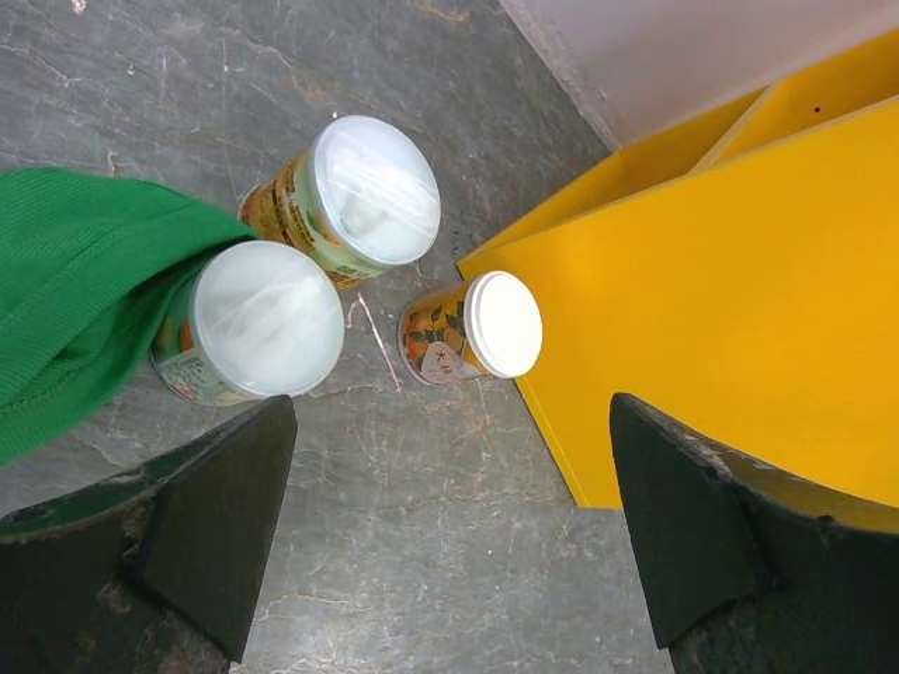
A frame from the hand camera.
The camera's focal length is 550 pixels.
I'm about to grab the white lid near <267, 315>. How wide is it, in cm? Digits only.
6.7
Depth-wise, which is further back, the white-lidded small can near <354, 202> or the green cloth?
white-lidded small can
